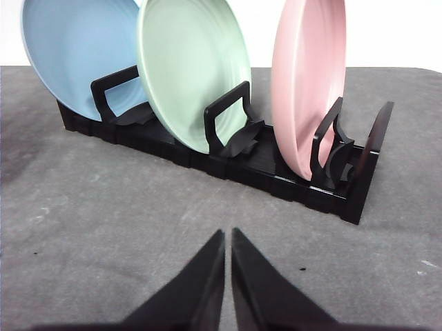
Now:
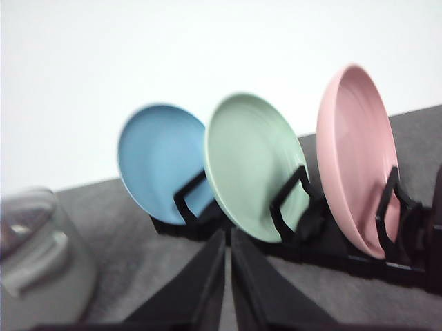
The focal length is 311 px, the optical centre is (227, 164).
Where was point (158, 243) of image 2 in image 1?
[64, 138]
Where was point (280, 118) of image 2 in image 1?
[235, 24]
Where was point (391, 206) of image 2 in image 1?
[324, 138]
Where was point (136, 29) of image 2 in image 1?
out of view
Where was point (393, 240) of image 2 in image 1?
[322, 167]
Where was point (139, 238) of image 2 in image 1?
[42, 130]
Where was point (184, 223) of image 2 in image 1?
[99, 119]
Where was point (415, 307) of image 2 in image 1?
[328, 231]
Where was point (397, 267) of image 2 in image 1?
[320, 191]
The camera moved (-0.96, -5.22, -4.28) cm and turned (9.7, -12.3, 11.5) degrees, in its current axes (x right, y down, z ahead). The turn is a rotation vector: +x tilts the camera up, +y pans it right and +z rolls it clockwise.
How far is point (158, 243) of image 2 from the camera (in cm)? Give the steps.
Same point in image 1: (64, 138)
Lens distortion: small
Corrected for the turn = (64, 138) rotated by (-9.7, 12.3, -11.5) degrees = (144, 215)
Parallax in y = 215 - 243 = -28 px
Pixels from centre = 215 - 164 = 51 px
Depth = (focal length × move down - pixels from centre × move ahead) / parallax = (311 × (-5.22) - 51 × (-4.28)) / (-28) = (-1623.42 - (-218.28)) / (-28) = -1405.14 / (-28) = 50.2 cm
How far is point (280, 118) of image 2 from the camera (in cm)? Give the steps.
Same point in image 1: (235, 24)
Lens distortion: small
Corrected for the turn = (235, 24) rotated by (-9.7, 12.3, -11.5) degrees = (278, 76)
Parallax in y = 76 - 118 = -42 px
Pixels from centre = 76 - 164 = -88 px
Depth = (focal length × move down - pixels from centre × move ahead) / parallax = (311 × (-5.22) - (-88) × (-4.28)) / (-42) = (-1623.42 - 376.64) / (-42) = -2000.06 / (-42) = 47.6 cm
